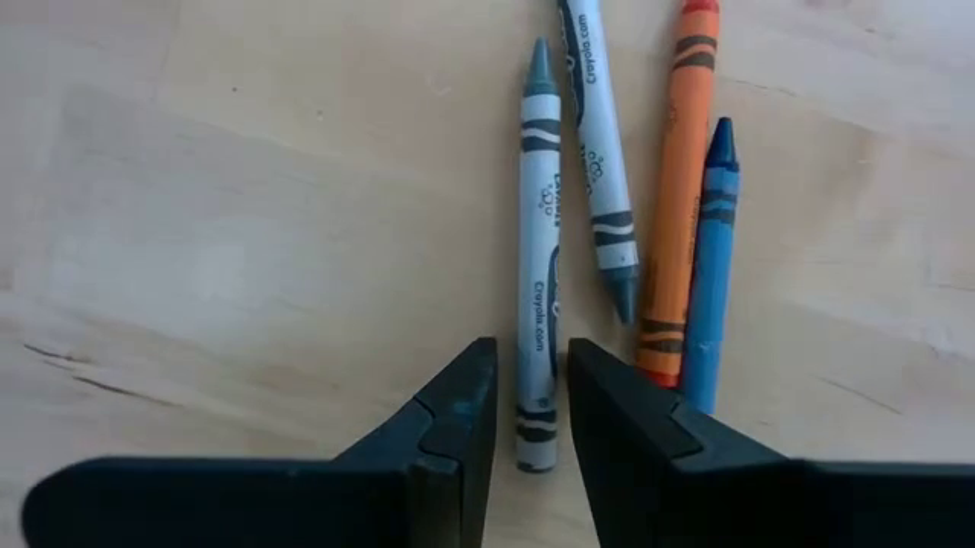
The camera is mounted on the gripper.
Q: To make the blue crayon at (x=722, y=177)'s bounding box enclose the grey-white crayon at (x=540, y=99) as well, do you extend it on the right or left side?
[A] right [B] left
A: [B]
Q: In the camera image, which way should you move to go from the blue crayon at (x=722, y=177) toward the grey-white crayon at (x=540, y=99), left or right?
[A] left [B] right
A: [A]
